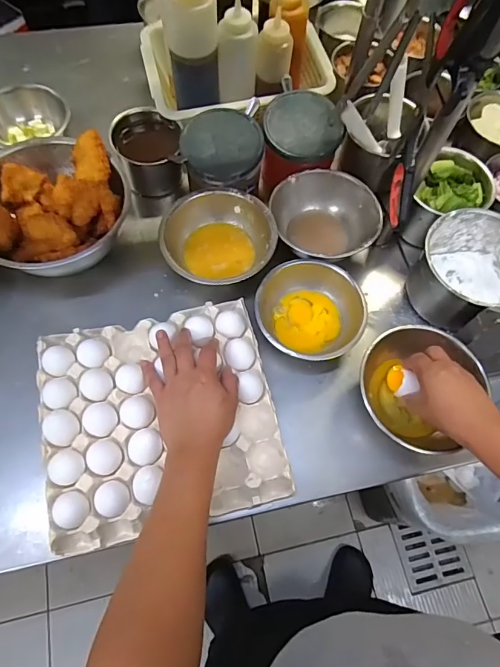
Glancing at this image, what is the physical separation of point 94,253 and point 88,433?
254mm

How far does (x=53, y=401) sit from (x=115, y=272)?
0.256 metres

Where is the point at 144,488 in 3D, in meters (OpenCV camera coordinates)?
(-0.125, 0.183, 0.513)

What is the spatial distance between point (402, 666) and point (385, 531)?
1.161 meters

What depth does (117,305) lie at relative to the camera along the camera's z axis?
0.695 meters

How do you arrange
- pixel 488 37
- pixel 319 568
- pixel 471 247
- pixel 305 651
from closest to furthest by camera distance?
pixel 305 651, pixel 488 37, pixel 471 247, pixel 319 568

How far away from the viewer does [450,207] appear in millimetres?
659

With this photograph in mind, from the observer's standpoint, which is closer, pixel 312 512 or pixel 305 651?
pixel 305 651

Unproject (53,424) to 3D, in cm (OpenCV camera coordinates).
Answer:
(-24.7, 11.5, 54.6)

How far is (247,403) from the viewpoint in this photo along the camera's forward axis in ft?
1.907

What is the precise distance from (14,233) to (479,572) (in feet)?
4.984

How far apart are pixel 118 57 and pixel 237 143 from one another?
1.590ft

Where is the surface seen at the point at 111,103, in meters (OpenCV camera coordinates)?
(-0.277, -0.460, 0.870)

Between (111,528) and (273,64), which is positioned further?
(273,64)

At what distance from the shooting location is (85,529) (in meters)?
0.500

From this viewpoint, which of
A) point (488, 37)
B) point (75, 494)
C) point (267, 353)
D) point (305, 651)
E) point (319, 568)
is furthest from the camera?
point (319, 568)

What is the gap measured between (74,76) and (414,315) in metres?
0.805

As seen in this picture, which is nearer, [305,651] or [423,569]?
[305,651]

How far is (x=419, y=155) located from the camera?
0.581m

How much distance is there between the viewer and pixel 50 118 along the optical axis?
2.592 ft

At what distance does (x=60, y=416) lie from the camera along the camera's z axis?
1.810ft

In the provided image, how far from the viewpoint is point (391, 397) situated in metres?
0.614

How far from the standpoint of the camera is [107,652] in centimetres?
31.6
